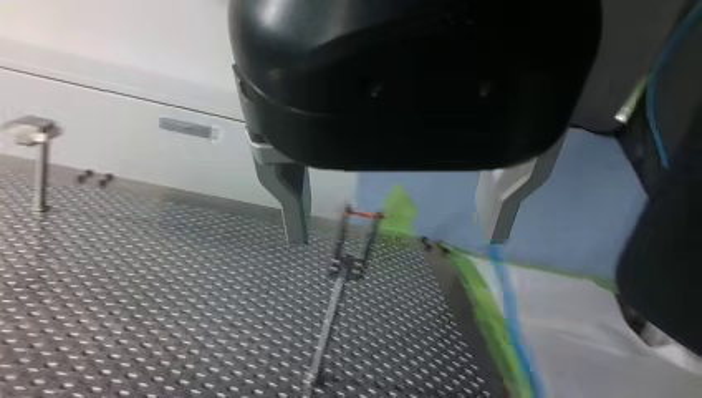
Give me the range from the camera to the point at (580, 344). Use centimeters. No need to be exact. Roughly 67 centimeters from the viewpoint.
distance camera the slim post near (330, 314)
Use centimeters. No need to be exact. Looks like 43 centimeters.
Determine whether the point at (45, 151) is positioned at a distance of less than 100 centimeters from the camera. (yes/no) yes
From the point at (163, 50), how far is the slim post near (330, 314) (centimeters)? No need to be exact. About 118 centimeters, straight-line.
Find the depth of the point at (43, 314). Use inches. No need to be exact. I'd say 17 inches.
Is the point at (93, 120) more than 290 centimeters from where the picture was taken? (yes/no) no
